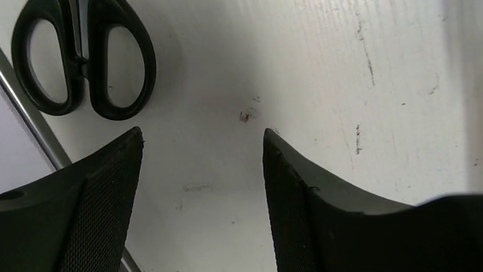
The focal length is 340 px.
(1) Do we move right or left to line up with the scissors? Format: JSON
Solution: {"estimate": "left"}
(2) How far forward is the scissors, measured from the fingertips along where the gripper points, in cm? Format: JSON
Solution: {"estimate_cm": 3.7}
